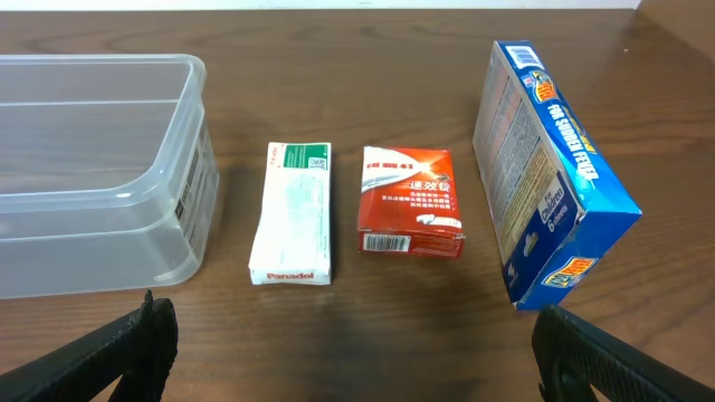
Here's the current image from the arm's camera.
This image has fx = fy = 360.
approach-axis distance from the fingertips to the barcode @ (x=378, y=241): 14 cm
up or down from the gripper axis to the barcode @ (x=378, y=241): Down
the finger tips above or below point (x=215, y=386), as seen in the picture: Above
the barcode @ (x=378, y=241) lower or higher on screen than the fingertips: Higher
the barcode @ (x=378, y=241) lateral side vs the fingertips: Right
